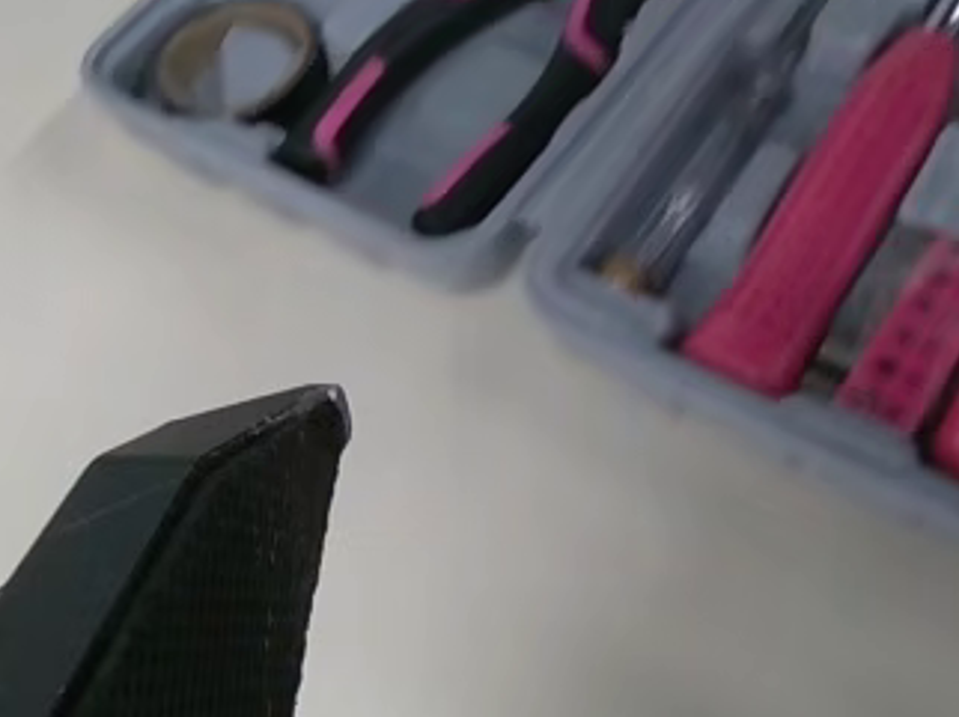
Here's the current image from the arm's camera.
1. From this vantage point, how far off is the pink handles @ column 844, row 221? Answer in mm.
Around 243 millimeters
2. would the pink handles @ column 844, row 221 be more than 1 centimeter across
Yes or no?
Yes
